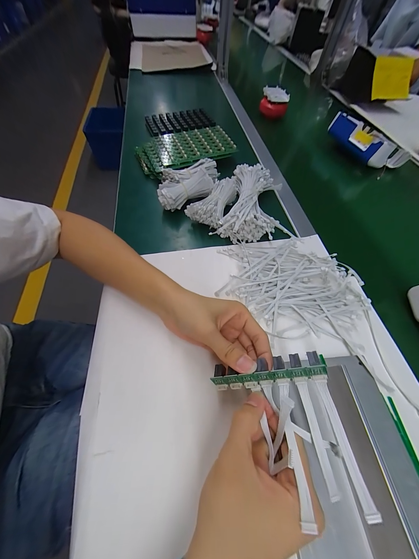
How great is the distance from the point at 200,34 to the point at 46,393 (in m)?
1.613

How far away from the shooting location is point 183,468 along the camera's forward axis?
20.6 centimetres

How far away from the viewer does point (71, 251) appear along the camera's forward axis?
29.1 centimetres

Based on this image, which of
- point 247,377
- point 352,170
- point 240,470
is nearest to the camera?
point 240,470

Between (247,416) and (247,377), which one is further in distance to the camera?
(247,377)

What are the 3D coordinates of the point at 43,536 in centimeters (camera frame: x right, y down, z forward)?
(-22.4, 34.7, 26.4)

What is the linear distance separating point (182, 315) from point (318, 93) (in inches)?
44.52

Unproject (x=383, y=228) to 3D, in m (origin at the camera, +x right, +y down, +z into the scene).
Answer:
(0.514, -0.150, 0.580)

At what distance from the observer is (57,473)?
269 mm

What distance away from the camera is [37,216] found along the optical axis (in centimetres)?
27.2

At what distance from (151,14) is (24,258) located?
1240 mm

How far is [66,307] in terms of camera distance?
903mm

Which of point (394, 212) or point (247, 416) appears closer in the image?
point (247, 416)

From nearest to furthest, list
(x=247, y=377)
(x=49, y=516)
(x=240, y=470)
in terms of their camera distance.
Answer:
(x=240, y=470)
(x=247, y=377)
(x=49, y=516)

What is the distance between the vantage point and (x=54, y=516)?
0.267 metres

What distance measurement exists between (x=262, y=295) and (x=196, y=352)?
129mm

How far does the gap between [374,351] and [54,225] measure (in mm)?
488

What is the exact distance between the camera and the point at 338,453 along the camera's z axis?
169 mm

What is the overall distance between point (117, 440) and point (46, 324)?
330 millimetres

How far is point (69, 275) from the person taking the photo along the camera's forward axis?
88.2 cm

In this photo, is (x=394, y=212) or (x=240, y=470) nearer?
(x=240, y=470)

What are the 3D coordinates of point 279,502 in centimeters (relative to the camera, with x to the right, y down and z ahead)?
(4.8, 15.5, 13.7)

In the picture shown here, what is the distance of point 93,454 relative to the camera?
210 millimetres
